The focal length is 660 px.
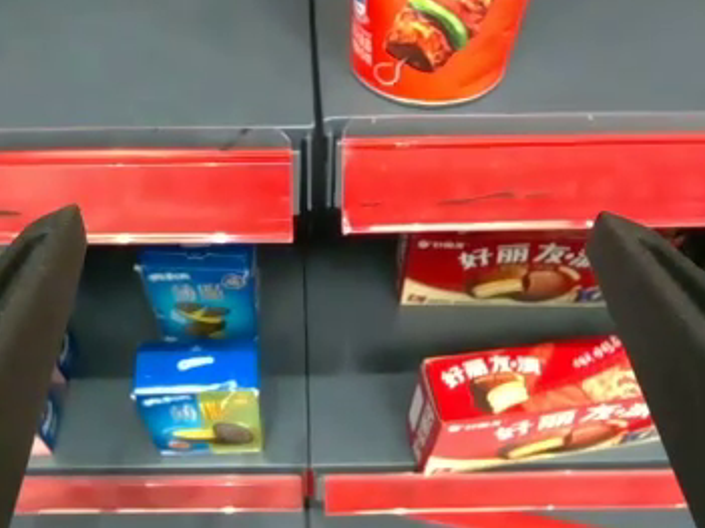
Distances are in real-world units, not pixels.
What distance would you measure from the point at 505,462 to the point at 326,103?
1.406 feet

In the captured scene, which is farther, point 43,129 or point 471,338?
point 471,338

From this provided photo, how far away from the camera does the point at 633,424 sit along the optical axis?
1.905 feet

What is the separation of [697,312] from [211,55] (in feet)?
0.791

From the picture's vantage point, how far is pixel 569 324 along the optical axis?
69.9 cm

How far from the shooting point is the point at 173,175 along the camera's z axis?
26.2cm

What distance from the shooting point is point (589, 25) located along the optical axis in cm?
30.9

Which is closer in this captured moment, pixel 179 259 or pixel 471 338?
pixel 179 259

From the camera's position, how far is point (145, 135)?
0.854ft

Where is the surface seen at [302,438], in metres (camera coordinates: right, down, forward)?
(-0.048, 0.162, 0.612)

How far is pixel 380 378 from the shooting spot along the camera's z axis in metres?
0.653

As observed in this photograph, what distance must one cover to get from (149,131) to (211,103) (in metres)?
0.029

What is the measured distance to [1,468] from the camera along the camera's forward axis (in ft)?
0.277

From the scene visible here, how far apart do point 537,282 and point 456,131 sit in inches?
17.65

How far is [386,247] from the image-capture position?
74.3 cm

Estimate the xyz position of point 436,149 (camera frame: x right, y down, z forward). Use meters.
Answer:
(0.034, -0.046, 0.268)

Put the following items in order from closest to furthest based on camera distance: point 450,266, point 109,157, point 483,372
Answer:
1. point 109,157
2. point 483,372
3. point 450,266

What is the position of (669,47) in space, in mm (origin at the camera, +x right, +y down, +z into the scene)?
(140, -97, 301)

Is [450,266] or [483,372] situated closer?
[483,372]

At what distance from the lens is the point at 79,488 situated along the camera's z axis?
23.09 inches

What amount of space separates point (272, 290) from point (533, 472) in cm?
31.1

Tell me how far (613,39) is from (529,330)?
0.429 metres

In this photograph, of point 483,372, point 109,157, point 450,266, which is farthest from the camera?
point 450,266
